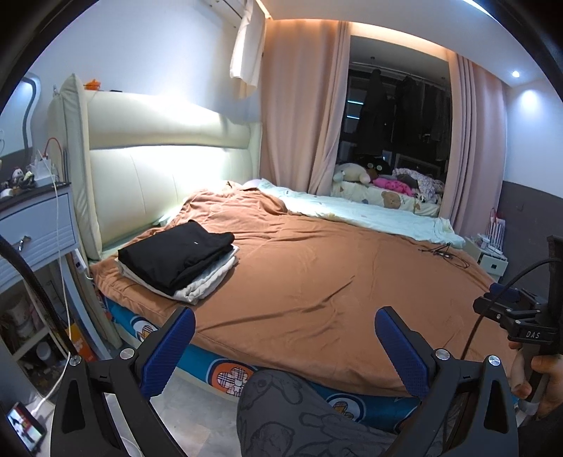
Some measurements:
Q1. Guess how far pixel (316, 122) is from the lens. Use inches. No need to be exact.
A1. It's 70 inches away.

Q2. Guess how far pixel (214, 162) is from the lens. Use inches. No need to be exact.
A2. It's 56 inches away.

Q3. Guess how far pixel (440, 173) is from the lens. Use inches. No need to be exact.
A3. It's 83 inches away.

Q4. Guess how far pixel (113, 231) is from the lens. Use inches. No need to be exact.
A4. It's 28 inches away.

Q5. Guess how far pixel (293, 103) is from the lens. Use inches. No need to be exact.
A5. It's 69 inches away.

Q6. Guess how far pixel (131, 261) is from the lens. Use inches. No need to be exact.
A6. It's 20 inches away.

